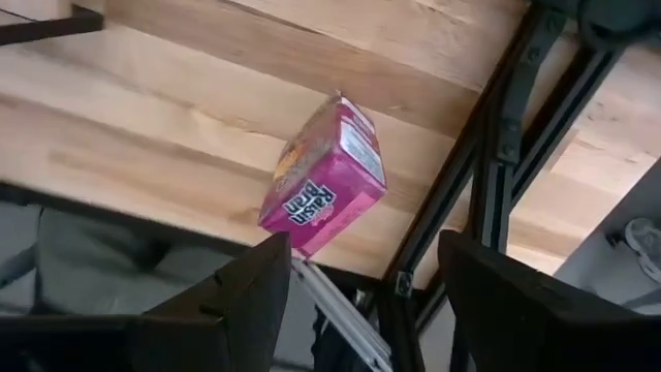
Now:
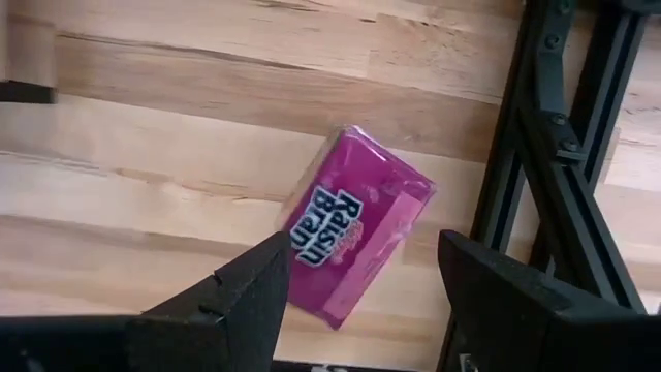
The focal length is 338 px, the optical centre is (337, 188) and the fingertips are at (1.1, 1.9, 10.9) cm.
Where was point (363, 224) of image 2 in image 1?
[334, 207]
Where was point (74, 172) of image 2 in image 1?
[121, 88]
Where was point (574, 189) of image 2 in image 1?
[500, 184]
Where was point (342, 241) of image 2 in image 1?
[319, 214]
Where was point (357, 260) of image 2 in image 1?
[327, 226]
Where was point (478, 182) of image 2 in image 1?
[446, 152]
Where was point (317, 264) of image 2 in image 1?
[301, 224]
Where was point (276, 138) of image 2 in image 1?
[286, 89]
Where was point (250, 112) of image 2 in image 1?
[266, 63]
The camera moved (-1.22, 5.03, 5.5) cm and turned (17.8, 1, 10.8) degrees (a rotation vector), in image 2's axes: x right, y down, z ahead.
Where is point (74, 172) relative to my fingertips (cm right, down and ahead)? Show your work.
Match in image 1: (121, 88)
Lens distortion: small
Without the rotation = (121, 88) rotated by (-17.8, -1, -10.8) degrees = (113, 236)
Parallax in y = 236 − 172 = 64 px
Pixels from centre = 236 − 188 = 48 px
Depth = (focal length × move down − pixels from centre × move ahead) / parallax = (338 × 5.03 − 48 × 5.5) / 64 = (1700.14 − 264) / 64 = 1436.14 / 64 = 22.4 cm
Right of the camera ≈ -17.6 cm
Down from the camera ≈ -1.1 cm
From the fingertips = (right, down, depth) − fingertips = (-17.6, -1.1, 22.4) − (1.1, 1.9, 10.9) = (-18.7, -3.0, 11.5) cm
Would the fingertips close on that exact spot? no
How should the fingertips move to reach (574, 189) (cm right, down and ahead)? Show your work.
Match in image 1: (500, 184)
Lens distortion: small
Without the rotation = (500, 184) rotated by (-17.8, -1, -10.8) degrees = (504, 259)
Parallax in x = 504 − 574 = -70 px
Pixels from centre = 504 − 337 = 167 px
Depth = (focal length × move right − pixels from centre × move ahead) / parallax = (338 × (-1.22) − 167 × 5.5) / (-70) = (-412.36 − 918.5) / (-70) = -1330.86 / (-70) = 19.0 cm
Right of the camera ≈ 13.5 cm
Down from the camera ≈ 0.0 cm
From the fingertips = (right, down, depth) − fingertips = (13.5, 0.0, 19.0) − (1.1, 1.9, 10.9) = (12.4, -1.9, 8.1) cm
Would the fingertips close on that exact spot? no
